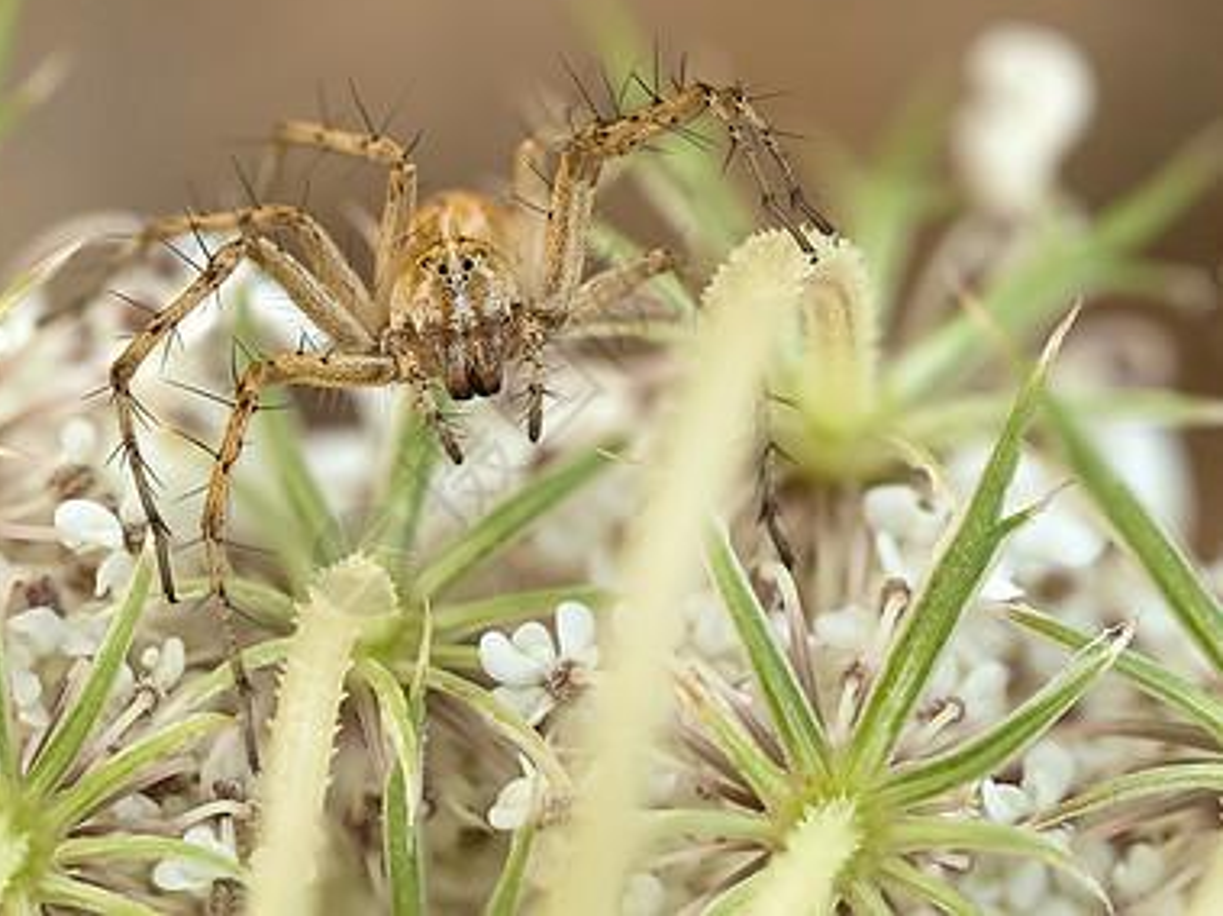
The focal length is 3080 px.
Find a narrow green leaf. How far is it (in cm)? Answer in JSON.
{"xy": [947, 591], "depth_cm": 6.0}
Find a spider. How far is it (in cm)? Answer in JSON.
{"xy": [427, 278], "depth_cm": 7.0}
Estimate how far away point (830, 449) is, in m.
0.070
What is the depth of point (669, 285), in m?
0.071
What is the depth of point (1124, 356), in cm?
8.8
